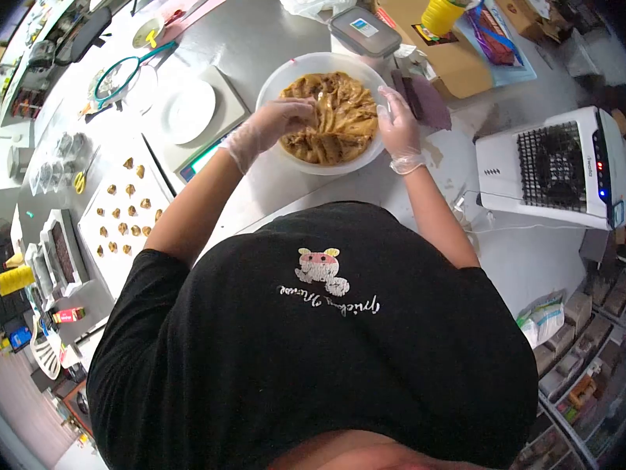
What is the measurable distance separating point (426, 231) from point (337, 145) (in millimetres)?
232

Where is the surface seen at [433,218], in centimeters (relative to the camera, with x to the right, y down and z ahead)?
(18.2, -2.5, 33.2)

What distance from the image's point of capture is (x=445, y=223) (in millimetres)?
329

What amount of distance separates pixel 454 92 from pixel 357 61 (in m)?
0.261

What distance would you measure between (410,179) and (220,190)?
0.285 meters

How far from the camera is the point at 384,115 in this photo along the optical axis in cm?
35.1

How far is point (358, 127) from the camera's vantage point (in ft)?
1.387

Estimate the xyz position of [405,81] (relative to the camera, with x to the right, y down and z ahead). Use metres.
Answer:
(0.215, -0.357, 0.445)

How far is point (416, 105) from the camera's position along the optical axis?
0.450m

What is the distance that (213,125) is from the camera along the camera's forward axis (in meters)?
0.431

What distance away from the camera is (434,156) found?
1259 millimetres

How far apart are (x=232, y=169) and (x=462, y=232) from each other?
1.177 ft

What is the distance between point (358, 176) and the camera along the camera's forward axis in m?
1.167

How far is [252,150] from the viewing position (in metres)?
0.316

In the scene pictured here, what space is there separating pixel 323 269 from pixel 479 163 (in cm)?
148.6

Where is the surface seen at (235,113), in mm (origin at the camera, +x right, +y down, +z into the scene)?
(-157, -248, 427)

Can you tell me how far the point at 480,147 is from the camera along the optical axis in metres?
1.135
